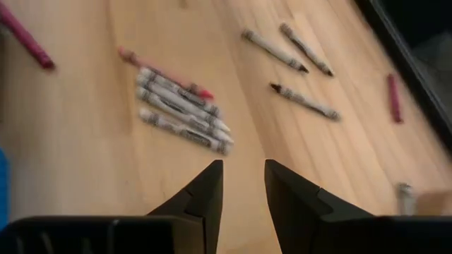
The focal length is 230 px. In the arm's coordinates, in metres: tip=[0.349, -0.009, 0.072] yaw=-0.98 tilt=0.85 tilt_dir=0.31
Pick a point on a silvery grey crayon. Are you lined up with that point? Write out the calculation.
Silvery grey crayon: at (151, 117)
Where the gripper would land, going straight down: (205, 194)
Gap right in the image ≈ -0.050 m
Gap up in the image ≈ 0.056 m
Image right, in the arm's axes = (cos(yaw), sin(yaw)) = (cos(-0.98), sin(-0.98)) = (0.557, -0.830)
Image up, in the arm's axes = (-sin(yaw), cos(yaw)) = (0.830, 0.557)
Move = gap right * image right + gap up * image up = -0.050 * (0.557, -0.830) + 0.056 * (0.830, 0.557) = (0.019, 0.073) m
New position = tip + move = (0.349, -0.009) + (0.019, 0.073) = (0.368, 0.064) m
Length of the move = sqrt(0.019^2 + 0.073^2) = 0.075 m
Lined up (within 0.02 m)? 0.075 >= 0.02, so no
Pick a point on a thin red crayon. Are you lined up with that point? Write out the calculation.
Thin red crayon: at (129, 56)
Where the gripper would land, going straight down: (205, 194)
Gap right in the image ≈ -0.076 m
Gap up in the image ≈ 0.113 m
Image right, in the arm's axes = (cos(yaw), sin(yaw)) = (cos(-0.98), sin(-0.98)) = (0.557, -0.830)
Image up, in the arm's axes = (-sin(yaw), cos(yaw)) = (0.830, 0.557)
Move = gap right * image right + gap up * image up = -0.076 * (0.557, -0.830) + 0.113 * (0.830, 0.557) = (0.051, 0.126) m
New position = tip + move = (0.349, -0.009) + (0.051, 0.126) = (0.400, 0.117) m
Length of the move = sqrt(0.051^2 + 0.126^2) = 0.136 m
Lined up (within 0.02 m)? 0.136 >= 0.02, so no
